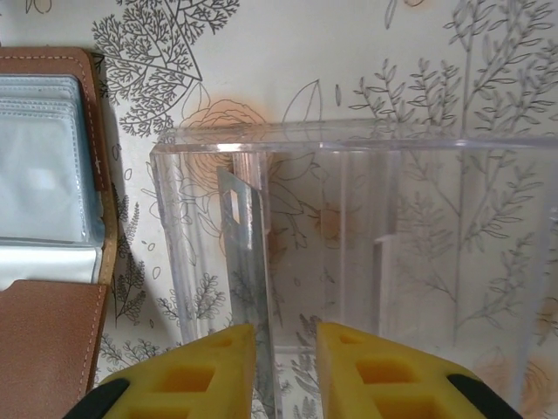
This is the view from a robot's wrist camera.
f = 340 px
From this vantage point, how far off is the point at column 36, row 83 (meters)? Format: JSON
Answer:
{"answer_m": 0.134}
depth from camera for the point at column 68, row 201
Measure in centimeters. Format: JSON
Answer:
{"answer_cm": 13.8}
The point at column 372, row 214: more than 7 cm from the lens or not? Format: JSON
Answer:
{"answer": true}
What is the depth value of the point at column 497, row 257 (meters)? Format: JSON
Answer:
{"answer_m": 0.143}
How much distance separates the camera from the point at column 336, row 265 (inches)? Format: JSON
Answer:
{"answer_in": 6.0}
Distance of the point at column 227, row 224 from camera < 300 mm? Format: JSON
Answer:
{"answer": true}
